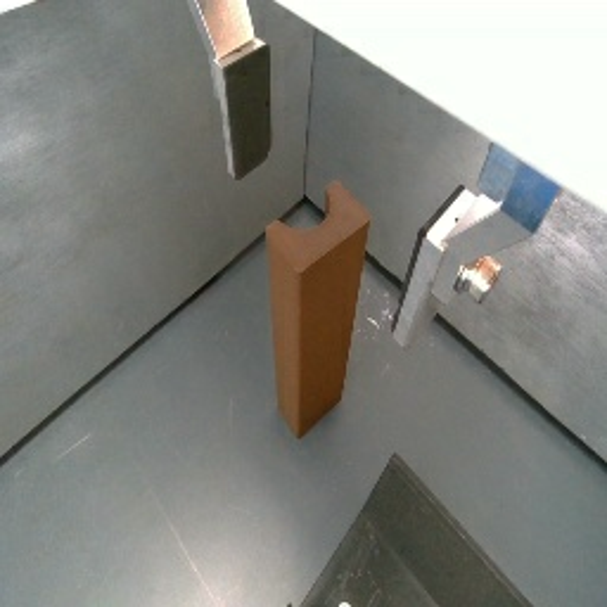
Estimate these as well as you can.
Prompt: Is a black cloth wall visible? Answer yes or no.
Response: No.

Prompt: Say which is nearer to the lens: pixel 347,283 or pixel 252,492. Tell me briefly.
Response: Pixel 347,283, it seems.

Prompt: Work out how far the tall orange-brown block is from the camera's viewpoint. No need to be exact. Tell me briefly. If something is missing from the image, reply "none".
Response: Its depth is about 20 cm.

